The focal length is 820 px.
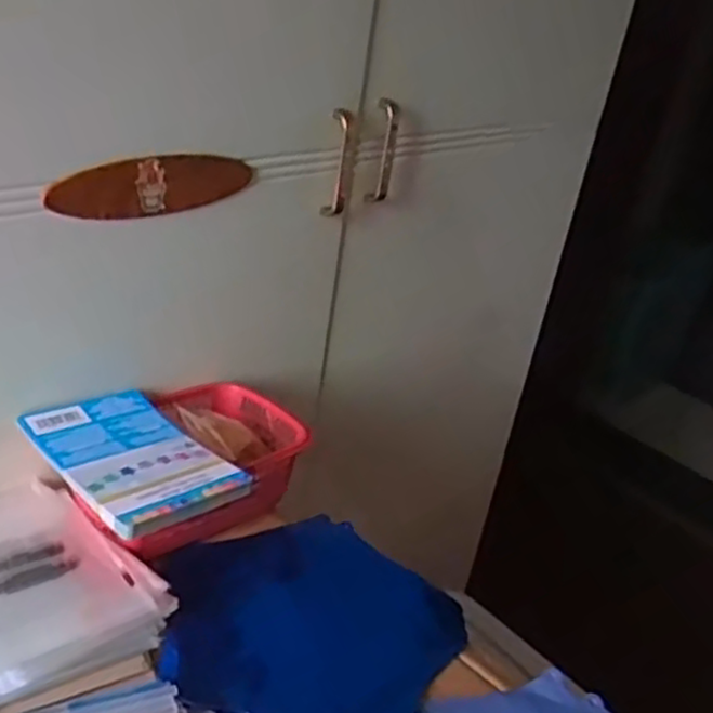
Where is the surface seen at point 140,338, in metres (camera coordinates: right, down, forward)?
(-0.211, -0.018, 0.785)

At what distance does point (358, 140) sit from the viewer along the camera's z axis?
854mm

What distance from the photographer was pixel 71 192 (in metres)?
0.627

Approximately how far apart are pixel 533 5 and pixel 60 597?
44.55 inches

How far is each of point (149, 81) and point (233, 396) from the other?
31.8 centimetres

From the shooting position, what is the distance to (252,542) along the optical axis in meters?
0.748

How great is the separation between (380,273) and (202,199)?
79.2cm

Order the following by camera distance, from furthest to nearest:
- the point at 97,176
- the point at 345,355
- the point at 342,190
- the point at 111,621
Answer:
the point at 345,355 → the point at 342,190 → the point at 97,176 → the point at 111,621

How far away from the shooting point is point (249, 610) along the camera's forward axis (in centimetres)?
69.3

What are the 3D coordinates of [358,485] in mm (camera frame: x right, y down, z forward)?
(3, 264, 1669)

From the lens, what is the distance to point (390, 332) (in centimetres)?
153.1

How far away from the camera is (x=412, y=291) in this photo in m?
1.491

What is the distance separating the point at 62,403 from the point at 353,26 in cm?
45.5

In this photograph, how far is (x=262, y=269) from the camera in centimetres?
84.1

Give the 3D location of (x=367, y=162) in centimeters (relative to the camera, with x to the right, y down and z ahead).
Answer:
(1.0, -20.0, 86.3)

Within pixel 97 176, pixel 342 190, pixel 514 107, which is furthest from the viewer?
pixel 514 107

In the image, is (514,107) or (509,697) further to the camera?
(514,107)

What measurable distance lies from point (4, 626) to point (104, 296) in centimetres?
31.5

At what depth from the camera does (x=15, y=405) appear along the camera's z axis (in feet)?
2.348

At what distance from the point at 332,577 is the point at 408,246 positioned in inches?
33.09

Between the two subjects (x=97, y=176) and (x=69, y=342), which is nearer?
(x=97, y=176)

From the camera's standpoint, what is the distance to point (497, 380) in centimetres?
148.5

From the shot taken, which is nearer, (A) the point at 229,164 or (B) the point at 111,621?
(B) the point at 111,621
